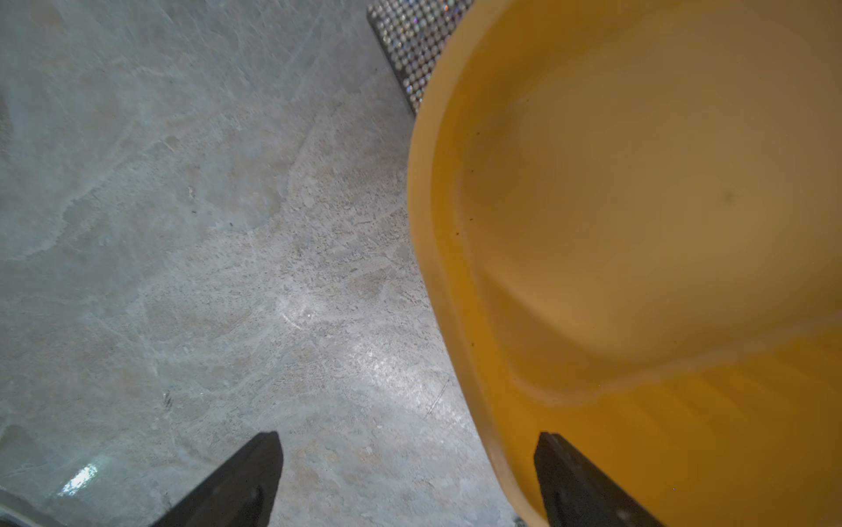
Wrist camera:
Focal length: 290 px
Operator: Question for the scene: gripper goes 20 cm ahead in its facing direction — is the glittery tube near x=415, y=41 still beyond it?
A. Yes
B. No
Robot: B
Operator: Estimate how far the glittery tube near x=415, y=41 sits to the left or right of the gripper tips.
Robot: Right by 0.2 cm
